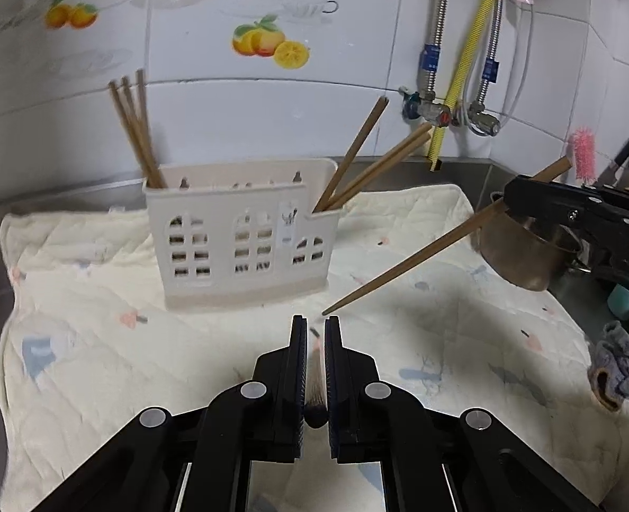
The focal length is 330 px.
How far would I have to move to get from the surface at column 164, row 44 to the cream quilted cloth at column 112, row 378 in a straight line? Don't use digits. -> Thirty-five centimetres
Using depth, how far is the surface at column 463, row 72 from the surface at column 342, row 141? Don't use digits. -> Twenty-four centimetres
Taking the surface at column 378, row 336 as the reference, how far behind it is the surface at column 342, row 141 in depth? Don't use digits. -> Eleven centimetres
